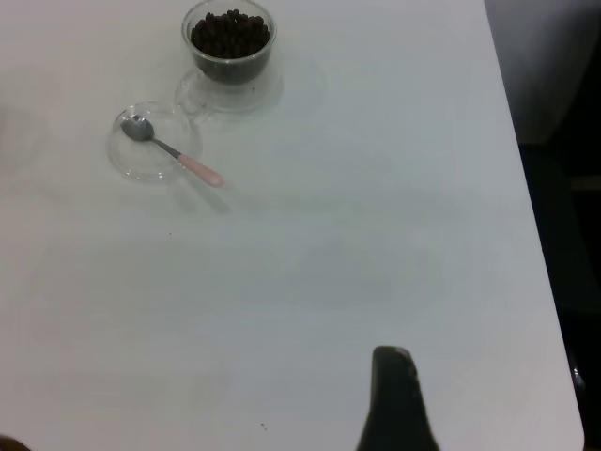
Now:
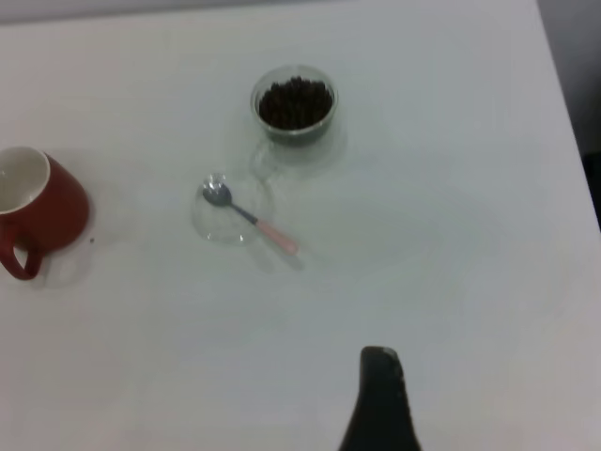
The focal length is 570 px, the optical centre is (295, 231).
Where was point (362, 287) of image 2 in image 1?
[289, 232]
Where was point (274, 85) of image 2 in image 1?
[209, 15]
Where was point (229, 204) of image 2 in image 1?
[150, 139]
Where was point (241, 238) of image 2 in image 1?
[161, 175]
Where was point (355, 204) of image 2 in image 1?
[287, 150]
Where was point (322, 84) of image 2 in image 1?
[261, 19]
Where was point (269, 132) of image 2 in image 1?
[199, 59]
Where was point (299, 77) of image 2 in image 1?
[236, 11]
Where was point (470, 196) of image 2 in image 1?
[406, 151]
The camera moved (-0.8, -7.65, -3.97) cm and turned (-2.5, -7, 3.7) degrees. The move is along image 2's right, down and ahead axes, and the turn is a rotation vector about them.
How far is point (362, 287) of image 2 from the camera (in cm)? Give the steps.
In image 1: (289, 232)
Lens distortion: small
Corrected for the turn = (289, 232) rotated by (2.5, 7, -3.7) degrees = (358, 205)
Disparity in y = 205 - 287 = -82 px
Pixels from centre = 205 - 231 = -26 px
Depth = (focal length * move down - pixels from centre * move ahead) / disparity = (570 * (-7.65) - (-26) * (-3.97)) / (-82) = (-4360.5 - 103.22) / (-82) = -4463.72 / (-82) = 54.4 cm
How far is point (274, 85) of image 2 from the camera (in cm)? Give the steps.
In image 1: (209, 15)
Lens distortion: small
Corrected for the turn = (209, 15) rotated by (2.5, 7, -3.7) degrees = (264, -7)
Disparity in y = -7 - 85 = -92 px
Pixels from centre = -7 - 231 = -238 px
Depth = (focal length * move down - pixels from centre * move ahead) / disparity = (570 * (-7.65) - (-238) * (-3.97)) / (-92) = (-4360.5 - 944.86) / (-92) = -5305.36 / (-92) = 57.7 cm
